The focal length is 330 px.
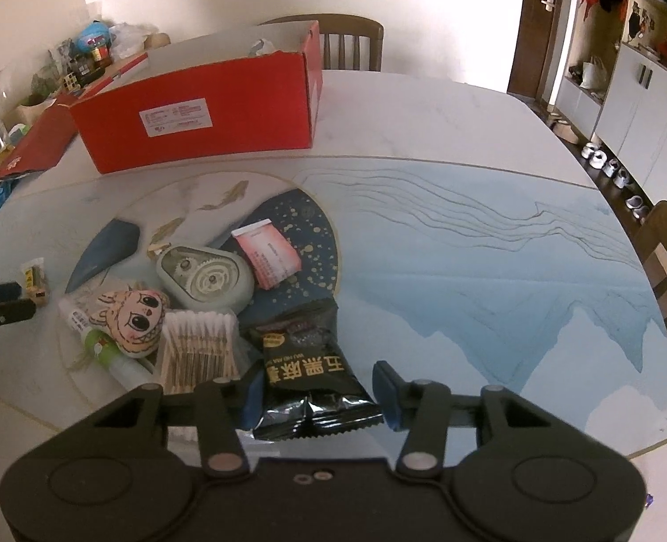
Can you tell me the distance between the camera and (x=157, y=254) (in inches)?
8.72

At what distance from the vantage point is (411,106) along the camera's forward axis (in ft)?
1.284

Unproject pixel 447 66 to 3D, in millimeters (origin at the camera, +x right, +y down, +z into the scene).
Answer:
(420, -755, 987)

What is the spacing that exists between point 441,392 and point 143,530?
82 mm

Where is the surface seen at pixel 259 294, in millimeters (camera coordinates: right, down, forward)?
(-49, 15, 215)

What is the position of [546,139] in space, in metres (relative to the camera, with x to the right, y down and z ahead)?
(0.292, -0.185, 0.358)

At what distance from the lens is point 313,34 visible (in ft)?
1.071

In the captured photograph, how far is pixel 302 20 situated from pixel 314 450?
46.81 inches

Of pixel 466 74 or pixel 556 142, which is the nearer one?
pixel 556 142

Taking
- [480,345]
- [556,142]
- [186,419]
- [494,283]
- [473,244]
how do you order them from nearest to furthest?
[186,419], [480,345], [494,283], [473,244], [556,142]

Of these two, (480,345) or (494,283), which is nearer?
(480,345)

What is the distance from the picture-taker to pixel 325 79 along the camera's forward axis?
460 mm

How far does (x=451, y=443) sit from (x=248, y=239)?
0.173 meters

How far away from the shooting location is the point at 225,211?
0.883ft

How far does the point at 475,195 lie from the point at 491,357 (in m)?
0.157

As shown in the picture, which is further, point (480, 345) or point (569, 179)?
point (569, 179)

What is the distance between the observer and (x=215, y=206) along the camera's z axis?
0.274m

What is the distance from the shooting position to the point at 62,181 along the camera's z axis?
1.138ft

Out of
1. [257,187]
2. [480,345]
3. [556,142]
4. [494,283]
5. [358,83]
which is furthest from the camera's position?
[358,83]

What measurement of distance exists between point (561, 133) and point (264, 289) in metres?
2.652

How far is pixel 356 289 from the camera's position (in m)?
0.215

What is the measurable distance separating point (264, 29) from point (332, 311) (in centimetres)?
43.4

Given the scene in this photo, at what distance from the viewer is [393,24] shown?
34.86 inches
